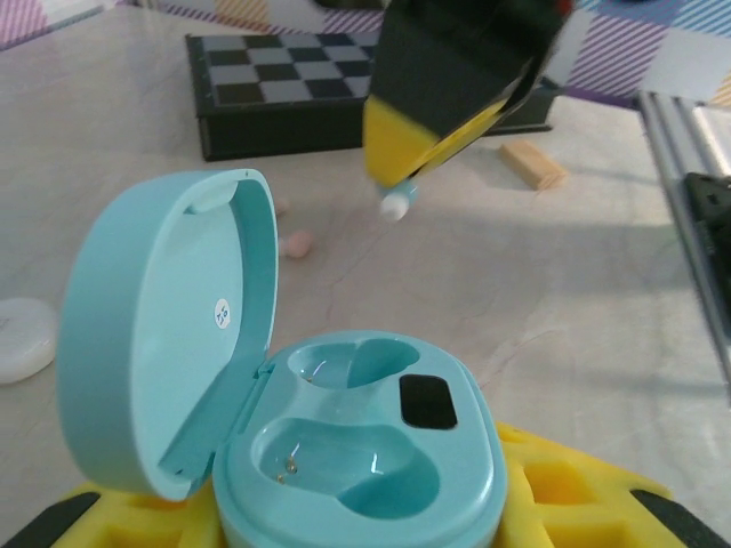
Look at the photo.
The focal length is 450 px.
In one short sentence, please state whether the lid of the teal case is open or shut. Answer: The lid of the teal case is open.
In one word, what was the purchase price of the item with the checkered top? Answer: Unknown
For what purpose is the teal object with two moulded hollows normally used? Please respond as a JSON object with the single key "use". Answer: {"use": "storing and charging wireless earbuds"}
how far away is the teal charging case located at (343, 457) from the camera in this shot
Use m. Answer: 0.063 m
